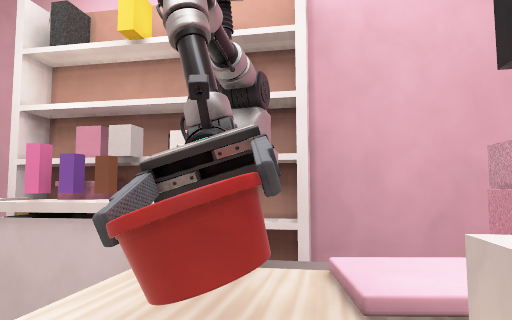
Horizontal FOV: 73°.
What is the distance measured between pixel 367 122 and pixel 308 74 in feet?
1.624

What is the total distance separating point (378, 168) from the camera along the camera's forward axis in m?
2.142

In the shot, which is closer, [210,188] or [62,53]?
[210,188]

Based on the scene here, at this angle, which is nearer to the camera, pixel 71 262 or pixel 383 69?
pixel 71 262

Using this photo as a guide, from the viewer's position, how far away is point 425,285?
44.0cm

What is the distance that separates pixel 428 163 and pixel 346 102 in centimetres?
62.2

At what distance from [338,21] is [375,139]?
815 mm

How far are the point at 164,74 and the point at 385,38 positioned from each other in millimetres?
1474

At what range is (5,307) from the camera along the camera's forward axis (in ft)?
5.647

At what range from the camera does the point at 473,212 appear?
2.026 m

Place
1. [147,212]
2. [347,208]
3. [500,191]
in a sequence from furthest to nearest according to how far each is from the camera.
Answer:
[347,208]
[500,191]
[147,212]

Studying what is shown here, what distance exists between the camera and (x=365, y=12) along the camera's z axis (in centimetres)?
223.0

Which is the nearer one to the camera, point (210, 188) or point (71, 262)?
point (210, 188)

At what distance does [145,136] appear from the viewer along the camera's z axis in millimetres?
2339

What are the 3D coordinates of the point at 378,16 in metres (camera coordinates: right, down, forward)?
(0.790, -0.925, 2.213)

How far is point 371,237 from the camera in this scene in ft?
6.953

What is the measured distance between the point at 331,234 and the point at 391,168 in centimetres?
55.5

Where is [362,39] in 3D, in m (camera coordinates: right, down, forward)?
(0.689, -0.779, 2.220)

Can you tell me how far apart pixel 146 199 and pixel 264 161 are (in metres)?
0.137

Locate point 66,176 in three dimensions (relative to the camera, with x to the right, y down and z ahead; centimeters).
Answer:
(-104.3, 9.1, 188.9)

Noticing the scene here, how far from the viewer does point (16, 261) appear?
5.674ft

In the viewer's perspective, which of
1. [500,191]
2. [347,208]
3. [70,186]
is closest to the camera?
[500,191]

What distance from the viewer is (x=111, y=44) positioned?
214.5 cm
